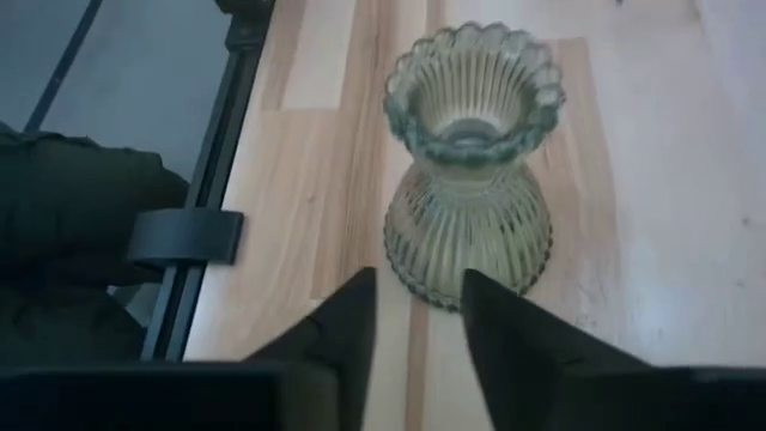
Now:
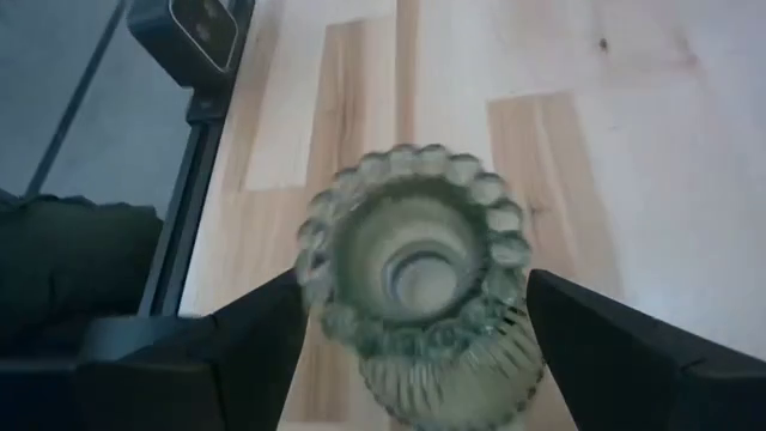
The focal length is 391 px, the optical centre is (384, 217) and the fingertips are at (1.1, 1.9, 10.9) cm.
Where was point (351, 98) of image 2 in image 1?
[383, 31]
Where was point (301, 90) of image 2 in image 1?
[336, 18]
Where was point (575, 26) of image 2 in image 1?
out of view
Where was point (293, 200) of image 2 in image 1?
[327, 122]
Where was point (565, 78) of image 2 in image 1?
[582, 25]
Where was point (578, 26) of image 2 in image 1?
out of view
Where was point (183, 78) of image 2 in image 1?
[224, 3]
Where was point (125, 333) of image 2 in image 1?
[170, 224]
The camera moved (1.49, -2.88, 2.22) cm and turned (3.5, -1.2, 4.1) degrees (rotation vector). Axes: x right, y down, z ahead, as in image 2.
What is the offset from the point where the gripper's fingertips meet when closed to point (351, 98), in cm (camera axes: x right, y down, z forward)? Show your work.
Same point in image 1: (383, 31)
Lens distortion: small
Without the rotation = (383, 31) rotated by (-3.5, 1.2, -4.1) degrees = (379, 60)
Parallax in y = 60 - 98 = -38 px
Pixels from centre = 60 - 217 = -157 px
Depth = (focal length × move down - pixels from centre × move ahead) / parallax = (391 × (-2.88) - (-157) × 2.22) / (-38) = (-1126.08 - (-348.54)) / (-38) = -777.54 / (-38) = 20.5 cm
Right of the camera = (x - centre x) × depth / focal length = (351 - 384) × 20.5 / 391 = -1.7 cm
Down from the camera = (y - centre y) × depth / focal length = (98 - 217) × 20.5 / 391 = -6.2 cm
Offset = (right, down, depth) - fingertips = (-1.7, -6.2, 20.5) - (1.1, 1.9, 10.9) = (-2.8, -8.1, 9.6) cm
Is that point where the fingertips would close? no
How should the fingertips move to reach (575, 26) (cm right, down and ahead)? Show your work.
Same point in image 1: out of view, so can't triangulate
Depth by eye ≈ 19.0 cm
Right of the camera ≈ 9.4 cm
Down from the camera ≈ -9.4 cm
Offset = (right, down, depth) - fingertips = (9.4, -9.4, 19.0) - (1.1, 1.9, 10.9) = (8.3, -11.3, 8.1) cm
Is that point where the fingertips would close? no
